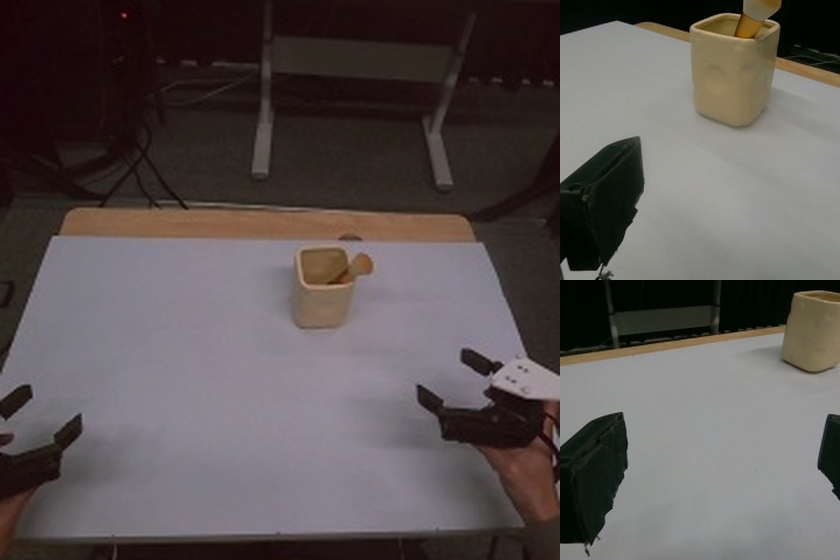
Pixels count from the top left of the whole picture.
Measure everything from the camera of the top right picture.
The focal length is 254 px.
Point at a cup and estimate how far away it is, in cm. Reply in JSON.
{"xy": [735, 69], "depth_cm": 25.8}
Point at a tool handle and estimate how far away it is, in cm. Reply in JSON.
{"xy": [753, 14], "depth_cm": 21.9}
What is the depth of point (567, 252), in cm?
6.7
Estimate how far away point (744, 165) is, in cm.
26.7
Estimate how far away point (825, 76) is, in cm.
47.7
